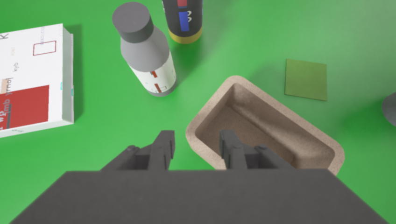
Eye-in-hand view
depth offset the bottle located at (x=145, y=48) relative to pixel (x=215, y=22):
-0.124 m
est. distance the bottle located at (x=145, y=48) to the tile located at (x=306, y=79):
0.218 m
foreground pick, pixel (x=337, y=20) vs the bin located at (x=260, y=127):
the bin located at (x=260, y=127)
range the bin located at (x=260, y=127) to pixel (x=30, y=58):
0.316 m
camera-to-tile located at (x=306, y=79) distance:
0.253 m
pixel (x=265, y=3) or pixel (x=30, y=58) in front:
pixel (x=30, y=58)
